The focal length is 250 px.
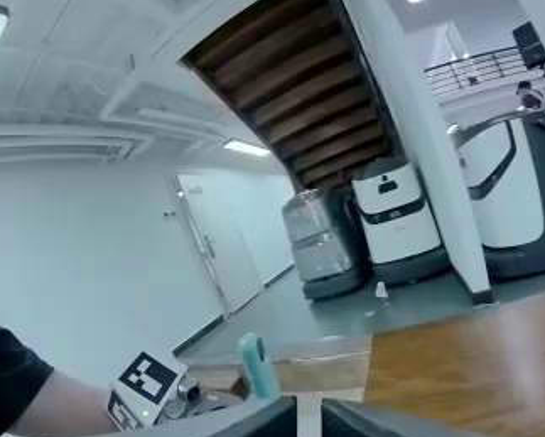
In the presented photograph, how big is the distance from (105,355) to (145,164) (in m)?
2.181

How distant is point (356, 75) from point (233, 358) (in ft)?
8.824

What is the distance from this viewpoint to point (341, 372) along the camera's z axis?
52.92 inches

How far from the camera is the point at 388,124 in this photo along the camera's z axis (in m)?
2.725

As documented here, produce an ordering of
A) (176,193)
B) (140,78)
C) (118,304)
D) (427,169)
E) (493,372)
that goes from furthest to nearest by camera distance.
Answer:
(176,193) → (118,304) → (140,78) → (427,169) → (493,372)

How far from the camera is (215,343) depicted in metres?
2.427

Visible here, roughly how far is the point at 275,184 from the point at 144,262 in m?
3.510

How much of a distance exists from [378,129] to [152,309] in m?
3.095

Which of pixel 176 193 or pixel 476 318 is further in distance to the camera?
pixel 176 193

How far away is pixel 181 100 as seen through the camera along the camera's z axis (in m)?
2.730

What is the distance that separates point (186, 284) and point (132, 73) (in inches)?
85.89

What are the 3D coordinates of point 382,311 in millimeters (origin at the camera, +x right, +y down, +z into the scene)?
(790, 656, 1645)

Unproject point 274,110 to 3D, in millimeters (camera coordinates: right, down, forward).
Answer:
(1, -1073, 2540)

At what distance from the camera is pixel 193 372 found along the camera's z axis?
2.034 metres

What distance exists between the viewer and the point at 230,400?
276 mm

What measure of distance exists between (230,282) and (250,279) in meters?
0.456

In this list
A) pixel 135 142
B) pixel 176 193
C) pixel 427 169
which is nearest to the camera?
pixel 427 169

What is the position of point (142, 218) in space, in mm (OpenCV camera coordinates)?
(-1452, -36, 2799)

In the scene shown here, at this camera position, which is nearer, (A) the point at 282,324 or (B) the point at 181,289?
(A) the point at 282,324

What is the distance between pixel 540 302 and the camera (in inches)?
15.19

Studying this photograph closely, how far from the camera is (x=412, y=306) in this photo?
1509 millimetres

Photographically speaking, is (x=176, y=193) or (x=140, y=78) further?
(x=176, y=193)

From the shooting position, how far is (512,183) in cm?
116.6
